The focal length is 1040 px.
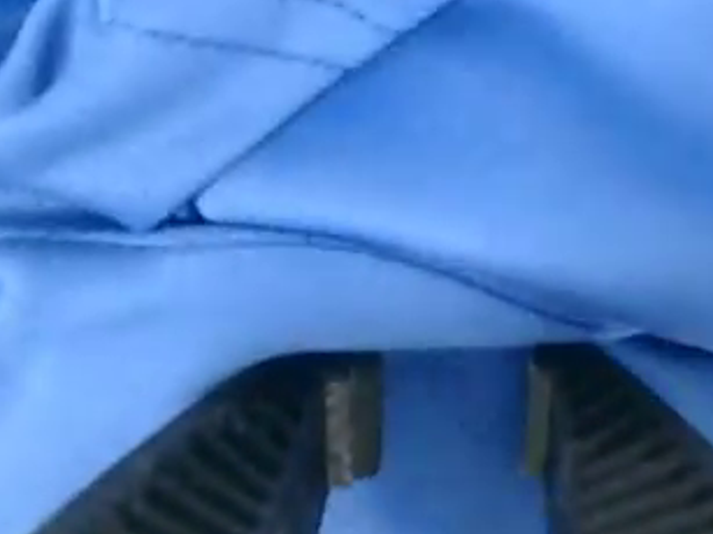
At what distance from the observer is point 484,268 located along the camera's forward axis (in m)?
0.108

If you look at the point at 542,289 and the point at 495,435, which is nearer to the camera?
the point at 542,289

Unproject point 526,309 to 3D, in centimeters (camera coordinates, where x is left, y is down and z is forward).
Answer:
(-1.8, 0.5, 11.3)

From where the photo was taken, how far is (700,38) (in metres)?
0.110

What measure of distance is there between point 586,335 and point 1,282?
63 mm

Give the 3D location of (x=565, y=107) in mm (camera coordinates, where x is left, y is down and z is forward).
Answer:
(-22, -17, 110)

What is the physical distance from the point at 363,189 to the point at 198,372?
0.027 m

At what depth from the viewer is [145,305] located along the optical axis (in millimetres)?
113

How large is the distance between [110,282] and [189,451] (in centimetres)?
2.1

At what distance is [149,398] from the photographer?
115 millimetres

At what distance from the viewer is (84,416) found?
0.380 ft

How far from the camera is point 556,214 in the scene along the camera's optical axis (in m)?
0.107

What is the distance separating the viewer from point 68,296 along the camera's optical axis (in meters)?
0.114

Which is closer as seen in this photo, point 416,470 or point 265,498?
point 265,498

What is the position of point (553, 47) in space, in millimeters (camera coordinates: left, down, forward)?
(-21, -24, 111)

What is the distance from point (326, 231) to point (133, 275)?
2.1 cm

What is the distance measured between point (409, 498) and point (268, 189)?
0.047 meters

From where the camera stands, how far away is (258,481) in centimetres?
10.4

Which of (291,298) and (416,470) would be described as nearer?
(291,298)

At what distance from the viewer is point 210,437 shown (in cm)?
10.8

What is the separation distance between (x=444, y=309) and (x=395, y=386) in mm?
20
